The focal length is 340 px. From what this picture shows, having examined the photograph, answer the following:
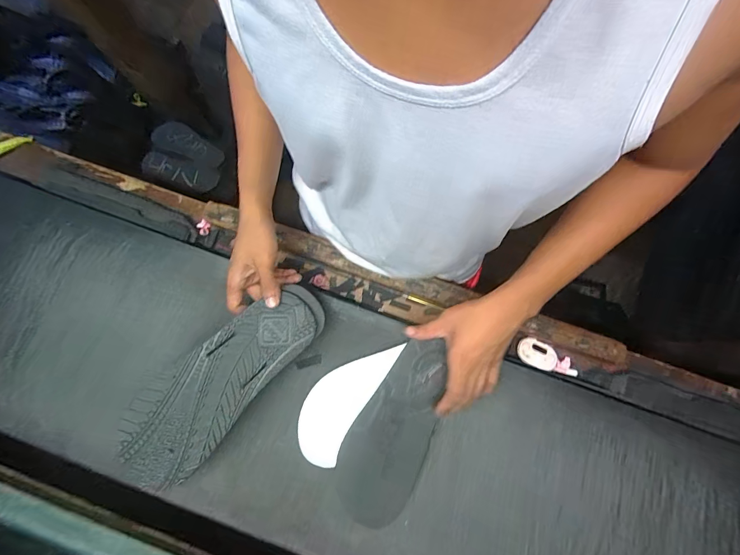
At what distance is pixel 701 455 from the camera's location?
0.47 meters

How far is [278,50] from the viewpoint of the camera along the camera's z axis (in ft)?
0.76

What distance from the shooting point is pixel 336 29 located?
0.20m

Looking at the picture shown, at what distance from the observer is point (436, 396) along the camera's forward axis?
1.523ft

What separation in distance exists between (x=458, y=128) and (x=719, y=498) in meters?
0.62

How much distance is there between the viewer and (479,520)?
45.5 centimetres

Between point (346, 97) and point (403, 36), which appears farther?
point (346, 97)

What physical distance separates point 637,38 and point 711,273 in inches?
58.95

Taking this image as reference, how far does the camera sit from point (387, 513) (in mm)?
448

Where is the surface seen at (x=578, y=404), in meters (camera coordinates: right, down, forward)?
(0.292, 0.179, 0.479)

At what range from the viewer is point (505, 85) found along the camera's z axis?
186 millimetres

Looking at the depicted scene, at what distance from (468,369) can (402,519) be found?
222mm

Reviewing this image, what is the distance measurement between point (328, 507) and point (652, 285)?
5.157 feet

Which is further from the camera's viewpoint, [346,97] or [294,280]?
[294,280]

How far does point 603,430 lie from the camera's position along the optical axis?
0.47 meters

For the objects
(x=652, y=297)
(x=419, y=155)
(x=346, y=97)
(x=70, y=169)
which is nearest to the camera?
(x=346, y=97)

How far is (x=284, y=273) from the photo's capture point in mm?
494

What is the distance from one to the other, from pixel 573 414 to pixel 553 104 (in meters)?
0.45

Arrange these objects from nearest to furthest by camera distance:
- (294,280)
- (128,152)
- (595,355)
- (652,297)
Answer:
(294,280) < (595,355) < (652,297) < (128,152)

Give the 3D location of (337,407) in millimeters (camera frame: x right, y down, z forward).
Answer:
(-44, 180, 472)

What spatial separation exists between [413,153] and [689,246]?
1.59 meters

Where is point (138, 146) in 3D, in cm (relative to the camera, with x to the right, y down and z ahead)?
(-115.9, -65.4, 171.2)

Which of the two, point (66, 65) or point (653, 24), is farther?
point (66, 65)
